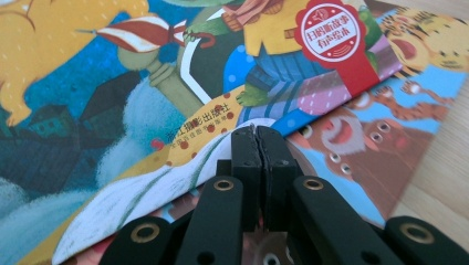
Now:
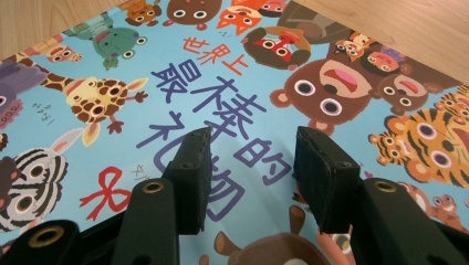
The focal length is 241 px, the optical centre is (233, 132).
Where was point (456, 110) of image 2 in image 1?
[394, 27]
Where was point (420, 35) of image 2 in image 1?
out of view
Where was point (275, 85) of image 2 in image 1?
hidden
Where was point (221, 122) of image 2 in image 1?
hidden
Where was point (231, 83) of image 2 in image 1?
hidden
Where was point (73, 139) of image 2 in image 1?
hidden
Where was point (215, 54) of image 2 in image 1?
hidden
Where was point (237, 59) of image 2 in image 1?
hidden
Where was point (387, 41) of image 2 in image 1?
out of view
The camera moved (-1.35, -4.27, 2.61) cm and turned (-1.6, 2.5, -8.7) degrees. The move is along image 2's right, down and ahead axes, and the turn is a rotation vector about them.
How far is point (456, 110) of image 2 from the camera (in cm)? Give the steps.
Same point in image 1: (394, 27)
Lens distortion: small
Corrected for the turn = (394, 27) rotated by (1.6, -2.5, 8.7) degrees = (395, 47)
Shift in y = 47 - 110 = -63 px
Pixels from centre = 47 - 132 = -85 px
Depth = (focal length * move down - pixels from centre * move ahead) / shift = (241 * (-4.27) - (-85) * 2.61) / (-63) = (-1029.07 - (-221.85)) / (-63) = -807.22 / (-63) = 12.8 cm
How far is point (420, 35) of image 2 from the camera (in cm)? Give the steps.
Same point in image 1: out of view, so can't triangulate
Depth by eye ≈ 18.5 cm
